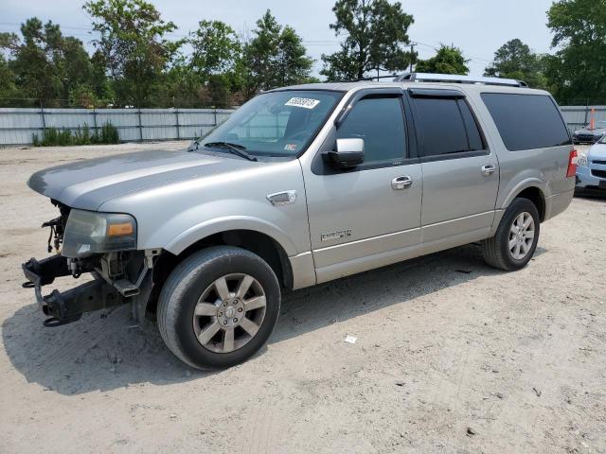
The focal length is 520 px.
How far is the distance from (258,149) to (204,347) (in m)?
1.57

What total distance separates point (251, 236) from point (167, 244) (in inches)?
30.4

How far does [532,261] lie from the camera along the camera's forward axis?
610cm

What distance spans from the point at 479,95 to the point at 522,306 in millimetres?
2136

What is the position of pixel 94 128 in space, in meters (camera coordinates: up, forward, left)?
(5.50, 28.92, 11.61)

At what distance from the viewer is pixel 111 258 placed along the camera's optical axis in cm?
325

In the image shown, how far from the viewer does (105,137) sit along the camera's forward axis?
2895 centimetres

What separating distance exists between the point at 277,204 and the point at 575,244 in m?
5.00

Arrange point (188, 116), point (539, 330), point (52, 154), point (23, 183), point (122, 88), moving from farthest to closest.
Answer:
point (122, 88) > point (188, 116) > point (52, 154) > point (23, 183) > point (539, 330)

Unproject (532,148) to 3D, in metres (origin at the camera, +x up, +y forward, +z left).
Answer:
(0.84, 5.54, -2.45)

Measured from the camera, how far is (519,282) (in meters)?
5.36

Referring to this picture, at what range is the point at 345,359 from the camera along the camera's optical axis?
3.74m

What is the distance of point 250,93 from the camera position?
163 ft

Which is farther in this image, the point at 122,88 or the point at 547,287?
the point at 122,88

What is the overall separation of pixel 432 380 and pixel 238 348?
52.1 inches

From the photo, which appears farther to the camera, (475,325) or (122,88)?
(122,88)

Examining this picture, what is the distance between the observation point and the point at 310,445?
9.17ft

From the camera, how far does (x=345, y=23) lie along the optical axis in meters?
56.0

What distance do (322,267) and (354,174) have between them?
0.76 metres

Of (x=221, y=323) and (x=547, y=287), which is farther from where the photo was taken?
(x=547, y=287)

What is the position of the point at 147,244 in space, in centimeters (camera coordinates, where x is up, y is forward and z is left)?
(-11, 312, 94)

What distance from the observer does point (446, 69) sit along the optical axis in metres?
41.3

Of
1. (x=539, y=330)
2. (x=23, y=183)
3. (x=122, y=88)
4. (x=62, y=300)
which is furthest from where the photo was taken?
(x=122, y=88)
